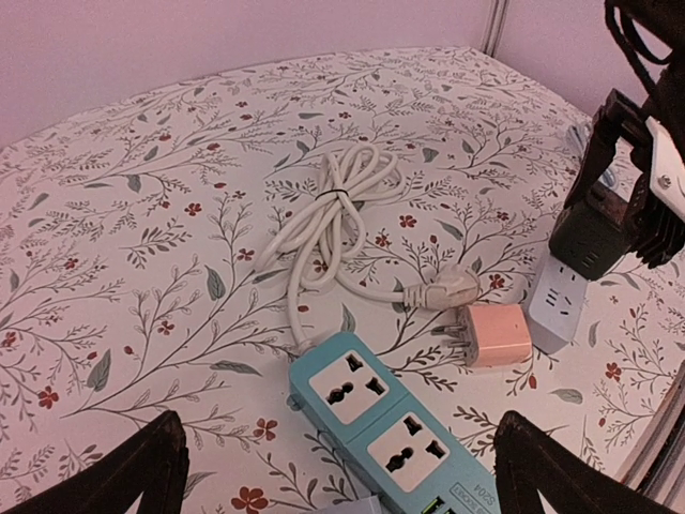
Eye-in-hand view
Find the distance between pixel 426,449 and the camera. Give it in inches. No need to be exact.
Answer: Roughly 7 inches from the viewpoint.
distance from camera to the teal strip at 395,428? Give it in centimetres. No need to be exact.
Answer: Estimated at 18 centimetres.
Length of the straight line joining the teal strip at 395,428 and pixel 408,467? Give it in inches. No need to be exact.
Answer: ~1 inch
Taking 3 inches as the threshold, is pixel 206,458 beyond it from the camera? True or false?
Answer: True
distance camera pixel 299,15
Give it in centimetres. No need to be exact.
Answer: It's 53 centimetres away.
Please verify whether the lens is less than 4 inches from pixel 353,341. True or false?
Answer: False
